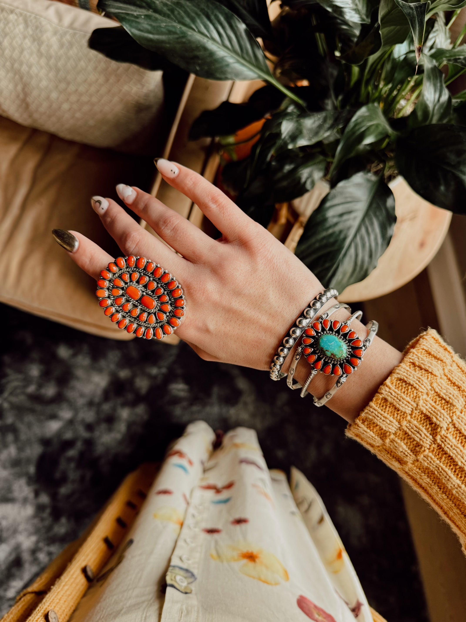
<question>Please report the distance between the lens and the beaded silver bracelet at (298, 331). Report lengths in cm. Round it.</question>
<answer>About 28 centimetres.</answer>
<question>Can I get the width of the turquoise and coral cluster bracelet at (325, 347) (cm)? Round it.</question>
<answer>Best guess: 6 centimetres.</answer>
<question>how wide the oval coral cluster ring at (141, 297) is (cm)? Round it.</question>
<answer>It's about 4 centimetres across.</answer>
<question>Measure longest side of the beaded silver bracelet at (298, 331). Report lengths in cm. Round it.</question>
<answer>I'd put the beaded silver bracelet at (298, 331) at 6 centimetres.</answer>
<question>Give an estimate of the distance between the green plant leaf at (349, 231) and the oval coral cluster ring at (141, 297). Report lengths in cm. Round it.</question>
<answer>Looks like 13 centimetres.</answer>
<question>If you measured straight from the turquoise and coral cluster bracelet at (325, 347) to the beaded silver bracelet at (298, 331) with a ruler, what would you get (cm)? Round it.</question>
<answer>Just about 2 centimetres.</answer>
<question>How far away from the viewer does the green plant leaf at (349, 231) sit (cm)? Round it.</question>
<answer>Around 29 centimetres.</answer>
